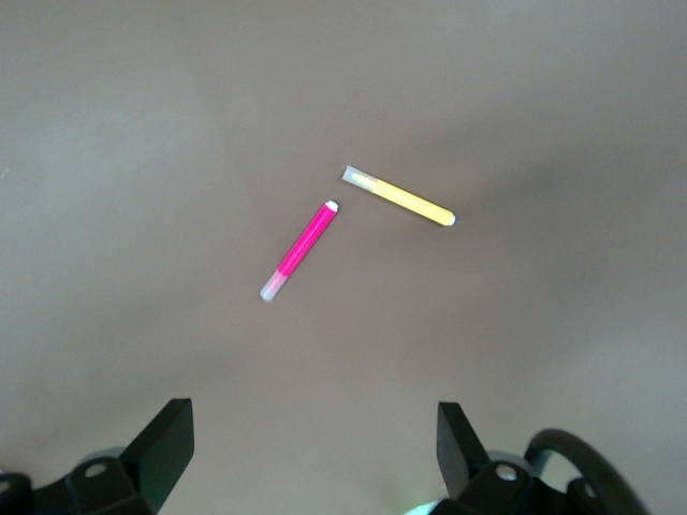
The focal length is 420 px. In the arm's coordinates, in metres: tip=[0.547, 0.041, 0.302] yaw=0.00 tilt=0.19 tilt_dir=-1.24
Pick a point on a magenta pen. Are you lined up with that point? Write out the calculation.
Magenta pen: pixel (327, 211)
Where the gripper would land: (315, 233)
Offset right in the image ≈ 0.013 m
Offset up in the image ≈ 0.023 m
Image right, in the arm's axes = (cos(yaw), sin(yaw)) = (cos(0.00), sin(0.00)) = (1.000, 0.000)
Image up, in the arm's axes = (-sin(yaw), cos(yaw)) = (0.000, 1.000)
Move = offset right · image right + offset up · image up = 0.013 · (1.000, 0.000) + 0.023 · (0.000, 1.000) = (0.013, 0.023) m
New position = tip + move = (0.547, 0.041) + (0.013, 0.023) = (0.560, 0.064) m
Length of the move = √(0.013² + 0.023²) = 0.026 m
Lined up (within 0.02 m)? 0.026 ≥ 0.02, so no
